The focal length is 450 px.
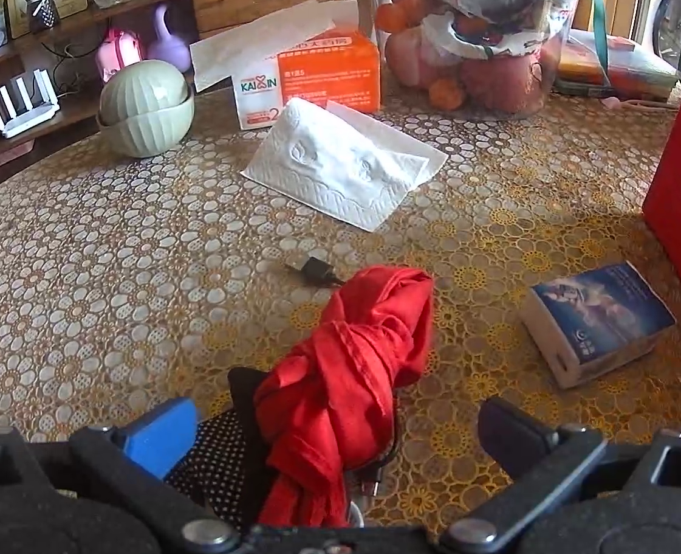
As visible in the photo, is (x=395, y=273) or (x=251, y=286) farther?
(x=251, y=286)

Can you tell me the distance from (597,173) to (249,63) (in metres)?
0.30

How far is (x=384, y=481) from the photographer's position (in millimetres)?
179

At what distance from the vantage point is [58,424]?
201 millimetres

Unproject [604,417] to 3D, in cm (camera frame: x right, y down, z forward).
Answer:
(13.1, 6.8, 18.9)

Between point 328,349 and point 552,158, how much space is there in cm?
28.9

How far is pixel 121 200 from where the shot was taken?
33.5 centimetres

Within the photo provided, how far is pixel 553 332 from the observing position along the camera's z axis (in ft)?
0.65

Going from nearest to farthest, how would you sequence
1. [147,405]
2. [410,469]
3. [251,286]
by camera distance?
[410,469], [147,405], [251,286]

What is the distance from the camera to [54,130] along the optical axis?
50.05 inches

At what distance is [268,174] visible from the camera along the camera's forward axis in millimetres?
332

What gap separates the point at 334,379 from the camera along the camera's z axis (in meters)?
0.15

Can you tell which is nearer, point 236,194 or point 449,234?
point 449,234

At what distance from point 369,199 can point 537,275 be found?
122 millimetres

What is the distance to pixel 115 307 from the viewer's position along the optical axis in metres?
0.26

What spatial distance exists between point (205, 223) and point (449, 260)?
165mm

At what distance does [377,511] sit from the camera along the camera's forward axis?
0.17m

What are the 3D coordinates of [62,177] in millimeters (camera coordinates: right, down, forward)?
(-270, -99, 375)

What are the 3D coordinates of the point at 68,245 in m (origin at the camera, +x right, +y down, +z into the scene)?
(-0.208, -0.026, 0.302)

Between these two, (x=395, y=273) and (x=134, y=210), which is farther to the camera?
(x=134, y=210)

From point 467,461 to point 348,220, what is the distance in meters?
0.17

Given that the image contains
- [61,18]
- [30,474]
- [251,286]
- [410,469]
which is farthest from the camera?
[61,18]

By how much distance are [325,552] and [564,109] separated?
1.570 ft
